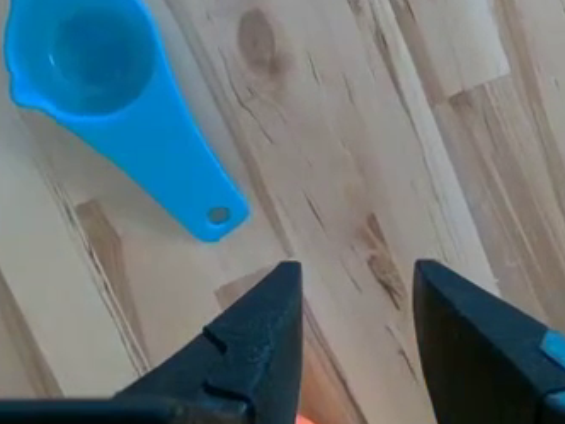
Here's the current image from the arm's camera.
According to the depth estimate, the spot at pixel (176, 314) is 0.277m from the camera.
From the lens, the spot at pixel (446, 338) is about 0.085m away.
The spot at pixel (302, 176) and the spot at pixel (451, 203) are 0.076m apart.
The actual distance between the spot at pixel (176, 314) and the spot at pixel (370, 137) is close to 0.129m.
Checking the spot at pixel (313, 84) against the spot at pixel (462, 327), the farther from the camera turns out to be the spot at pixel (313, 84).
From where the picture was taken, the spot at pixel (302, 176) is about 0.268m away.
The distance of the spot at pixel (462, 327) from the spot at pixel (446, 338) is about 0.007m.
